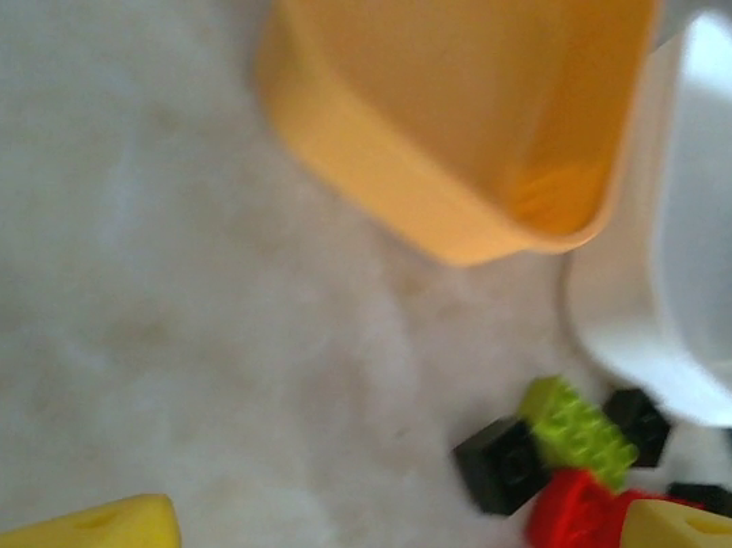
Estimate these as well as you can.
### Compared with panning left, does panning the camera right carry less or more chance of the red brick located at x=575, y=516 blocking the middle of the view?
more

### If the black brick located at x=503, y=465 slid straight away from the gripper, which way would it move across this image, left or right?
right

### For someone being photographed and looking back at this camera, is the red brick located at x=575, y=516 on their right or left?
left

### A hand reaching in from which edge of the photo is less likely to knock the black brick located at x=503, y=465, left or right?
left

